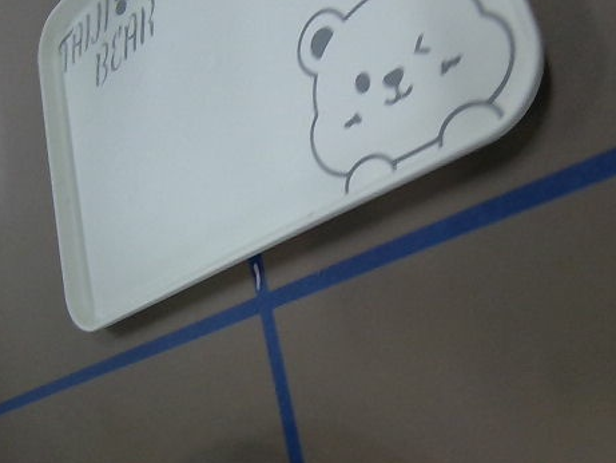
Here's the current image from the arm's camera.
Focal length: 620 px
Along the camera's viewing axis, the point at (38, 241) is 540 millimetres out.
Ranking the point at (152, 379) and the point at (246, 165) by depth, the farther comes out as the point at (152, 379).
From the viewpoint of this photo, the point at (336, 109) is 316 millimetres away.
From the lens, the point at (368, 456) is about 292 millimetres away.
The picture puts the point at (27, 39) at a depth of 573 millimetres.
